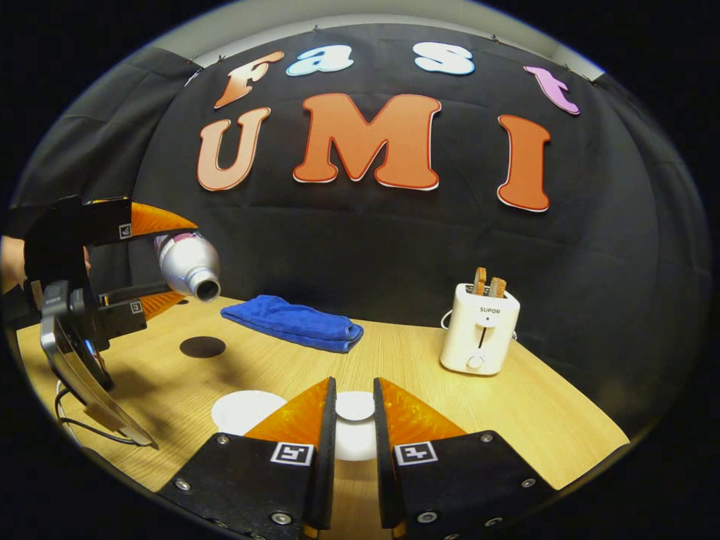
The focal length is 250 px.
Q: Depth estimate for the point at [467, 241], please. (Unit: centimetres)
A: Close to 49.9 cm.
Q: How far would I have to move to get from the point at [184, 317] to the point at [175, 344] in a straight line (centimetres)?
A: 16.5 cm or so.
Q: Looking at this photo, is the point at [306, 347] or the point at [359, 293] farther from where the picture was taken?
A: I think the point at [359, 293].
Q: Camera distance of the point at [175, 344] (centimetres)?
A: About 35.1 cm from the camera.
